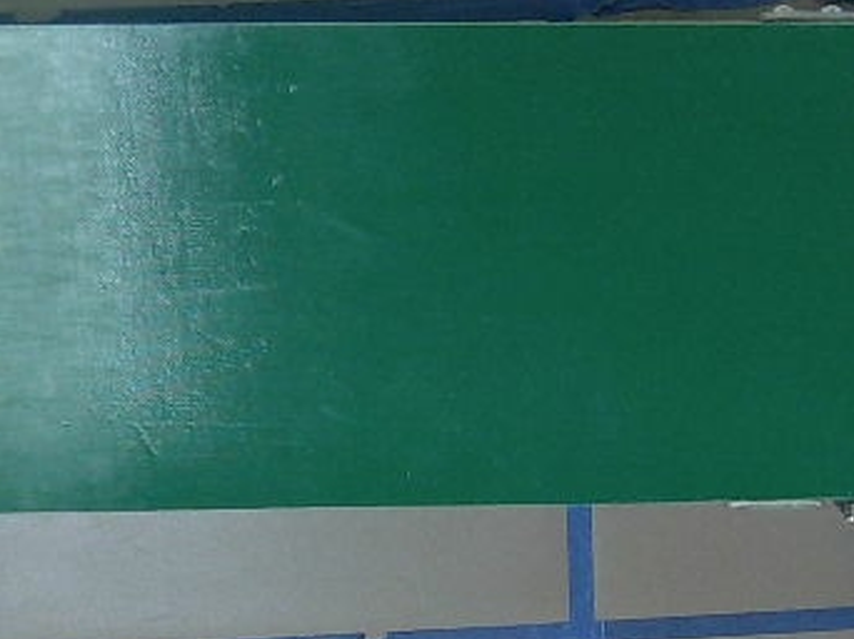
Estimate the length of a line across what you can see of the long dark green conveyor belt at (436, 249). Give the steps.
Real span ≈ 14.6 cm
Opposite edges: (434, 25), (439, 501)
Apparent span = √((439 - 434)² + (501 - 25)²) = 476 px
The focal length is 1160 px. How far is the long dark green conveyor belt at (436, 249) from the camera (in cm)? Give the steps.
Depth = focal length · real span / apparent span = 1160 · 14.6 / 476 = 35.6 cm
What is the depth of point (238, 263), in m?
0.36
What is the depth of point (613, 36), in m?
0.34
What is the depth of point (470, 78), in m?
0.35
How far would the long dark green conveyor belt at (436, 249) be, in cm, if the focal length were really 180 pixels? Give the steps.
Depth = focal length · real span / apparent span = 180 · 14.6 / 476 = 5.5 cm
